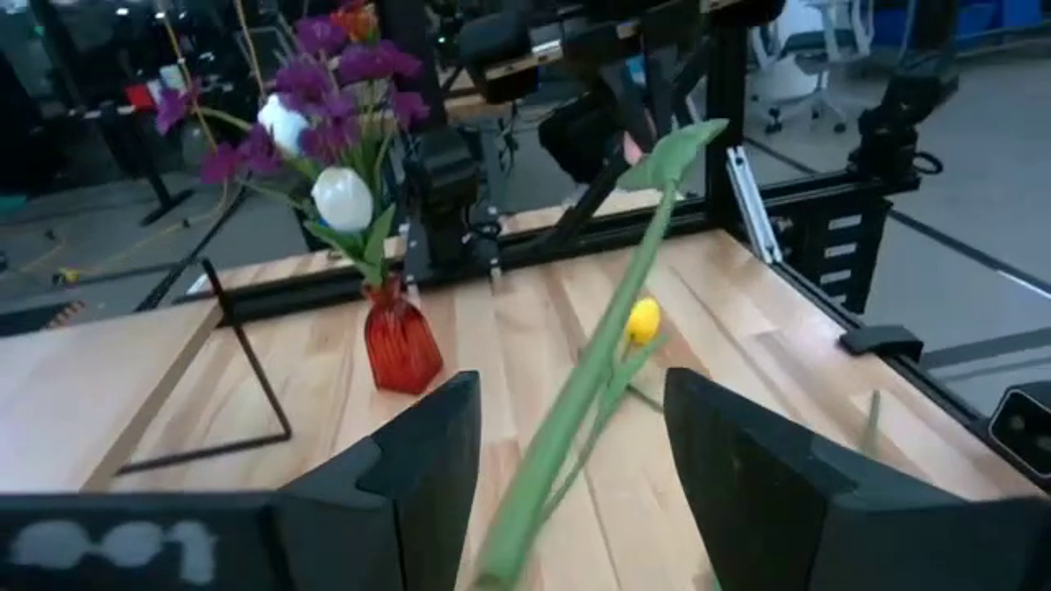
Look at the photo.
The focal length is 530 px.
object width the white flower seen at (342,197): 3.6 cm
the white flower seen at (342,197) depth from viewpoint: 35.4 cm
